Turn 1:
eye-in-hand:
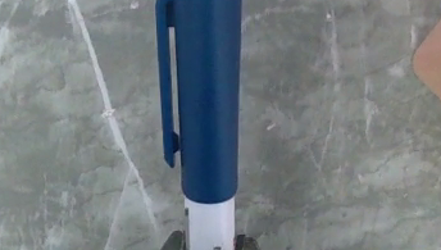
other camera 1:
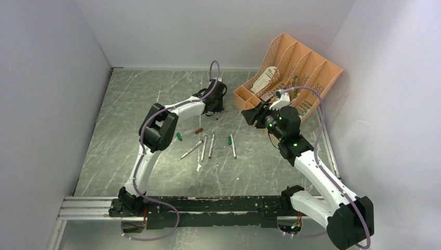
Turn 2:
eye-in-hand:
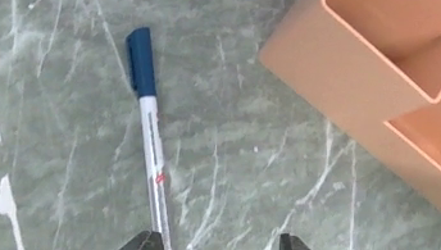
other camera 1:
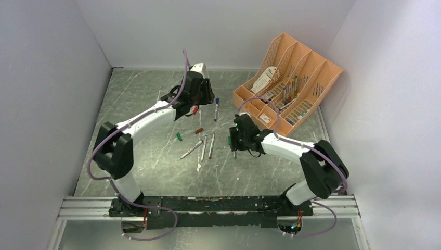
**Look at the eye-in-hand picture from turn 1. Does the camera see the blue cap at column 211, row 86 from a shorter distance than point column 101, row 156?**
yep

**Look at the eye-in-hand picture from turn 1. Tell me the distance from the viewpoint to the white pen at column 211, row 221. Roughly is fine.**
approximately 11 cm

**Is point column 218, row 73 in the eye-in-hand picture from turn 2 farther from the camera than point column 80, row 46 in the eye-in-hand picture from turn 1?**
yep

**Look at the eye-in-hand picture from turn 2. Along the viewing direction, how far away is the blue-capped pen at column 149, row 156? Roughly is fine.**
approximately 32 cm

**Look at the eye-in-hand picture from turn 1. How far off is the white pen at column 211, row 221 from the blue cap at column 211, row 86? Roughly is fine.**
approximately 3 cm

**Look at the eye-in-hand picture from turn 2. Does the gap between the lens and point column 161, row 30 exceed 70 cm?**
nope

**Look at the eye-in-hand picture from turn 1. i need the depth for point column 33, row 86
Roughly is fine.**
approximately 14 cm

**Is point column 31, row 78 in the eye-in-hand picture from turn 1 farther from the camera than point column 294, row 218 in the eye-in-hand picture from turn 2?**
nope

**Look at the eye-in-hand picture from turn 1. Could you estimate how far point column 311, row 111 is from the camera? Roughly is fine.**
approximately 16 cm

